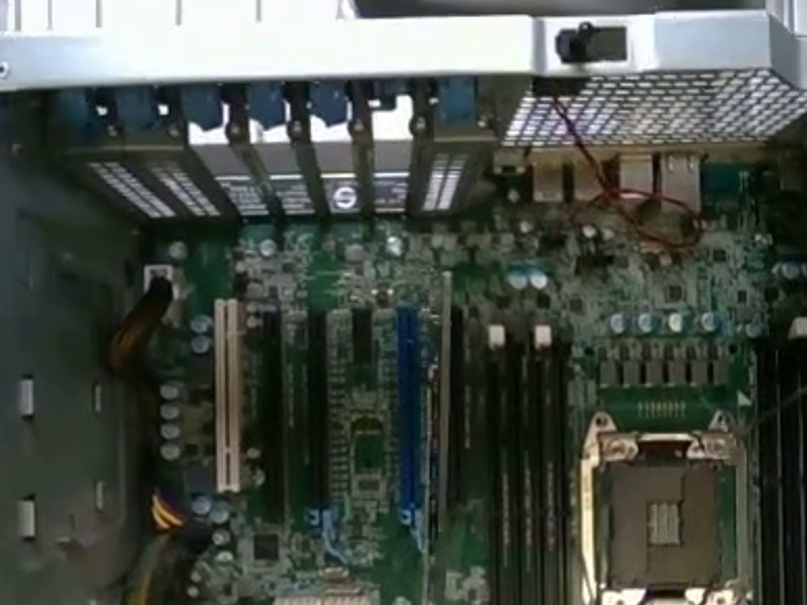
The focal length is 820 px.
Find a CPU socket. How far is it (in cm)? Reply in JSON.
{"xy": [666, 516], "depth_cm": 37.7}
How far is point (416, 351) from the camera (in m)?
0.38
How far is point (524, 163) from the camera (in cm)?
36.1
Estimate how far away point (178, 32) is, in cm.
23.0
